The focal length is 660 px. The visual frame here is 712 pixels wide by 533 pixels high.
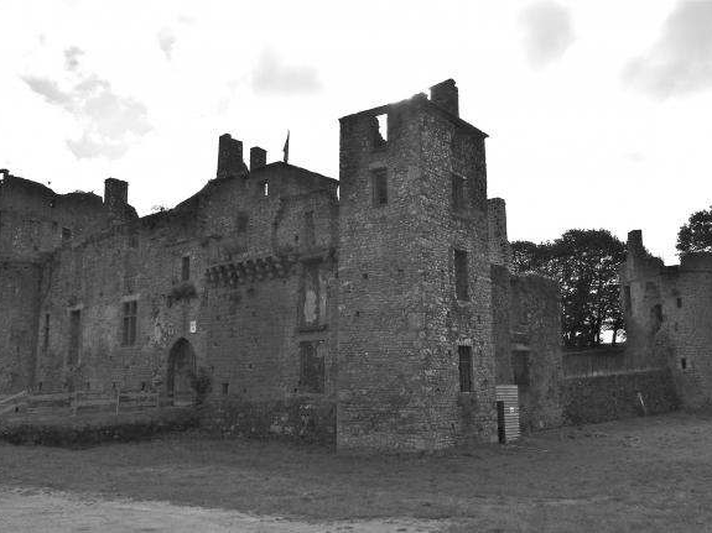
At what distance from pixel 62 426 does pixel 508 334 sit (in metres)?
16.0

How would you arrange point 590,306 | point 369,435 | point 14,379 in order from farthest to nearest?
point 590,306
point 14,379
point 369,435

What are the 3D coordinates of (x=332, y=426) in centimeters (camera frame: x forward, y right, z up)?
(2108, -75, -512)

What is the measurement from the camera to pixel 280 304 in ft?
78.6

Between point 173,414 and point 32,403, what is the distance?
324 inches

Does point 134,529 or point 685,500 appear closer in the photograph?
point 134,529

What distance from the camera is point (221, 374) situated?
25.4 metres

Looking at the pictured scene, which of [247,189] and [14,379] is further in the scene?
[14,379]

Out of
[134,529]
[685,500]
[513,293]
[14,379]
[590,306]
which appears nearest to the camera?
[134,529]

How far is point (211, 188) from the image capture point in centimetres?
2926

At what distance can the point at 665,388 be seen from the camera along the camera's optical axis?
126 feet

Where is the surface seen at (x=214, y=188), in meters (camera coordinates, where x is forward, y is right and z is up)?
(29.15, -6.26, 3.46)

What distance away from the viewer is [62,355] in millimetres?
34049

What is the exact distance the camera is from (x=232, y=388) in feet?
81.4

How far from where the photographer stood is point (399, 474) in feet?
53.2

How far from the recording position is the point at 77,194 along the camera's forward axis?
1523 inches

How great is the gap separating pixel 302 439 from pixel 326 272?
5.66 meters

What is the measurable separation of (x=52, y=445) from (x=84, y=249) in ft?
51.1

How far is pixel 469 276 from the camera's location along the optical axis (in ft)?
70.4

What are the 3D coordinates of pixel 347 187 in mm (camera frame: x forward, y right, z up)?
(21140, -278, 2551)

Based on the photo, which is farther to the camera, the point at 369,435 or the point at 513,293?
the point at 513,293

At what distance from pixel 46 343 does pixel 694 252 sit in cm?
3764

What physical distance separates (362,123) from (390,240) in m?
4.19
